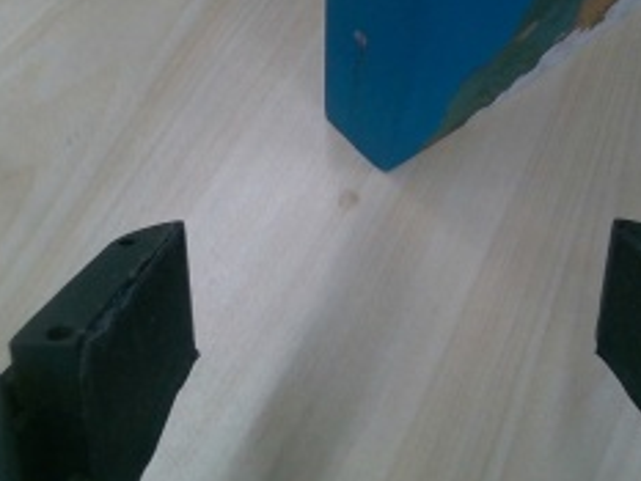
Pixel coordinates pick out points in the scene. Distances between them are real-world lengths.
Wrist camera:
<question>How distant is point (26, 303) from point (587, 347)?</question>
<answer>about 15.5 cm</answer>
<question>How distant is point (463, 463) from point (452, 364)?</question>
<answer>about 2.5 cm</answer>
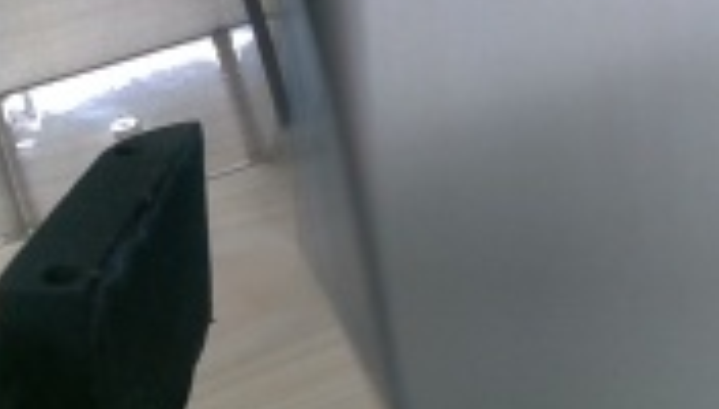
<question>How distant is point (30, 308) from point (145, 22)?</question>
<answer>about 22.8 cm</answer>
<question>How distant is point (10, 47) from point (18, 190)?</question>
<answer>about 4.6 cm</answer>
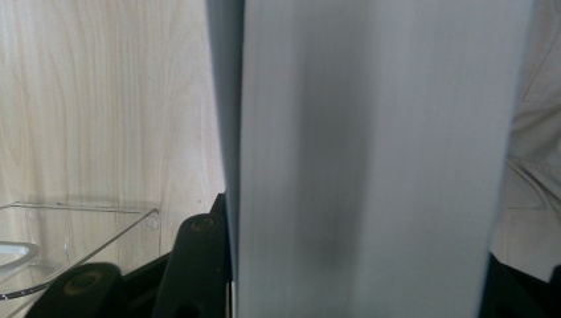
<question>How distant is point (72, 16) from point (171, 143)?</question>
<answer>about 15.0 cm</answer>
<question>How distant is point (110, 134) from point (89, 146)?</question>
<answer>about 2.6 cm</answer>
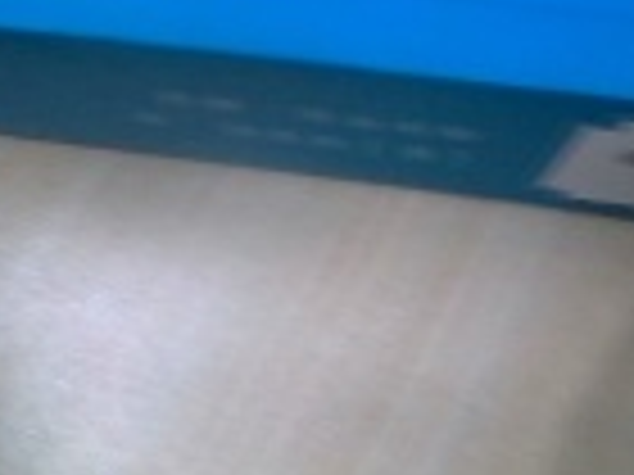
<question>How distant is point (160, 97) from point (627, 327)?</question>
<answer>about 6.3 cm</answer>
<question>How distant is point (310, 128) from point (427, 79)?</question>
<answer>about 1.2 cm</answer>
